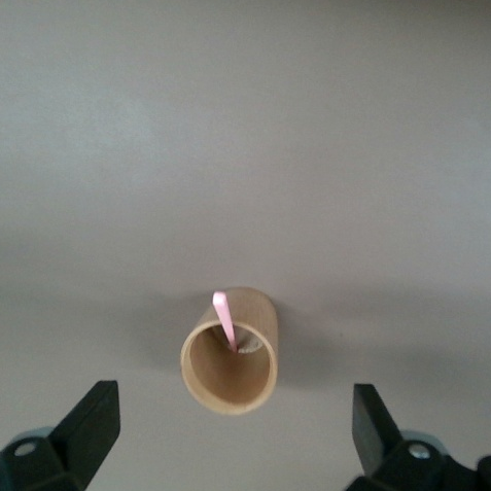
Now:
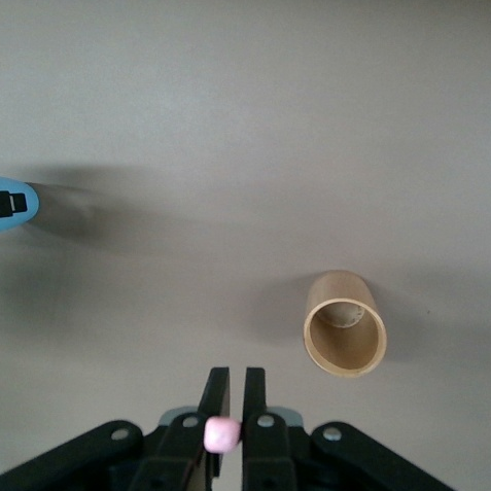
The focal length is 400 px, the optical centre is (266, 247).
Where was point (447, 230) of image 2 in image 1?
[359, 244]
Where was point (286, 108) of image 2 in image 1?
[184, 103]
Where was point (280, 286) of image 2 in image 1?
[176, 304]
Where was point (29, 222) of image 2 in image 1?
out of view
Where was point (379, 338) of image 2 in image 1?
[270, 369]
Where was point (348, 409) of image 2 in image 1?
[253, 445]
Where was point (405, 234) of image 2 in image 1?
[314, 247]
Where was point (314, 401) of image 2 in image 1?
[215, 437]
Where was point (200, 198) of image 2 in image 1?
[84, 201]
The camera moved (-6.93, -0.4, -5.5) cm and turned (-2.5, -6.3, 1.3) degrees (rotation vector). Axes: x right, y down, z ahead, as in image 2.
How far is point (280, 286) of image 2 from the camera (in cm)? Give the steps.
In image 1: (176, 304)
Lens distortion: small
Corrected for the turn = (176, 304) rotated by (2.5, 6.3, -1.3) degrees = (223, 287)
Parallax in x = 223 - 280 = -57 px
Pixels from centre = 223 - 266 = -43 px
Depth = (focal length × move right - pixels from centre × move ahead) / parallax = (400 × (-6.93) - (-43) × (-5.5)) / (-57) = (-2772 - 236.5) / (-57) = -3008.5 / (-57) = 52.8 cm
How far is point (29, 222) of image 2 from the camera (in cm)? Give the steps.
In image 1: out of view, so can't triangulate
Depth ≈ 55.4 cm
